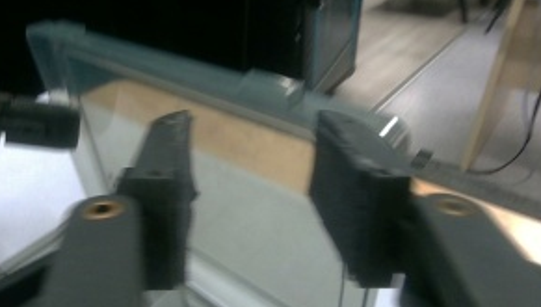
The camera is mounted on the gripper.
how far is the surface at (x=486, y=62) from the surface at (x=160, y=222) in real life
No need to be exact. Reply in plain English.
Just about 2663 mm.
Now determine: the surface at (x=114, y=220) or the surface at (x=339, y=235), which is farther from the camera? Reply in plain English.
The surface at (x=339, y=235) is the more distant one.
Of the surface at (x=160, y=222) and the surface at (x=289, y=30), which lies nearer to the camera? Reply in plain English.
The surface at (x=160, y=222) is the nearer one.
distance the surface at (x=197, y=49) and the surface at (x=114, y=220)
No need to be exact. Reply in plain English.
Best guess: 1294 mm.
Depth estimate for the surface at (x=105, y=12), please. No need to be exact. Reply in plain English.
The depth is 1063 mm.
